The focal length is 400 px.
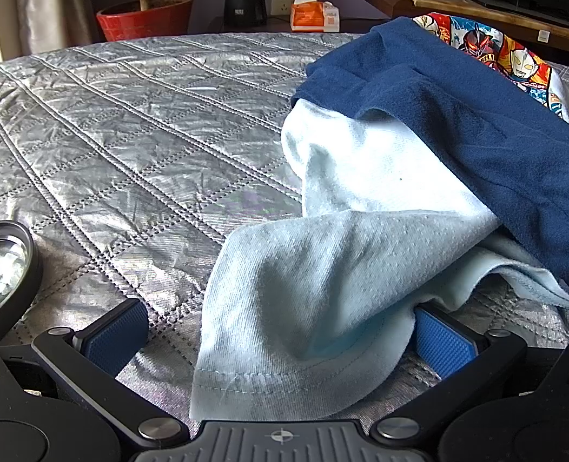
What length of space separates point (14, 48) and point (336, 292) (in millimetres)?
1190

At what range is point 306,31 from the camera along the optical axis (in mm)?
1011

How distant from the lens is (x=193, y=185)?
0.229m

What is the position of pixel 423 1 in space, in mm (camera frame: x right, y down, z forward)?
(344, -562, 842)

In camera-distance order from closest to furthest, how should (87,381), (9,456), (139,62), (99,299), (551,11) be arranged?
1. (9,456)
2. (87,381)
3. (99,299)
4. (139,62)
5. (551,11)

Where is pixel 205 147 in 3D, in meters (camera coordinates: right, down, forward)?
(-0.053, -0.056, 0.264)

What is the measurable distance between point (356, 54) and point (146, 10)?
0.769 metres

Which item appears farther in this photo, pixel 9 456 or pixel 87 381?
pixel 87 381

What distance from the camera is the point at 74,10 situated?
882mm

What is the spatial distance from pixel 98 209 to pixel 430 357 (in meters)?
0.183

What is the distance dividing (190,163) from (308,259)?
142 mm

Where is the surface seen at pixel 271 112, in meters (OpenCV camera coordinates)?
(-0.010, -0.091, 0.305)

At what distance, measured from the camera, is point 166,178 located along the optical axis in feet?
0.771

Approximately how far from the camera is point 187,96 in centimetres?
32.7

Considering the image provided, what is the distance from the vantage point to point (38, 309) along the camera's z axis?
15.6cm

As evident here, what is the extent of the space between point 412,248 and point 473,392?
0.074 m

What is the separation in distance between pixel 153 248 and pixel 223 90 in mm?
201

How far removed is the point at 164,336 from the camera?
151 millimetres

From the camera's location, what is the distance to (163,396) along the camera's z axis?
0.131 meters

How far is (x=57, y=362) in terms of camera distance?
76 millimetres

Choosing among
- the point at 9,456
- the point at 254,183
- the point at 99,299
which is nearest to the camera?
the point at 9,456

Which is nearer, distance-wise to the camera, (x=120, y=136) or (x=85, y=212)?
(x=85, y=212)

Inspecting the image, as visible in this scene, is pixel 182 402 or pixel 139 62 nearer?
pixel 182 402
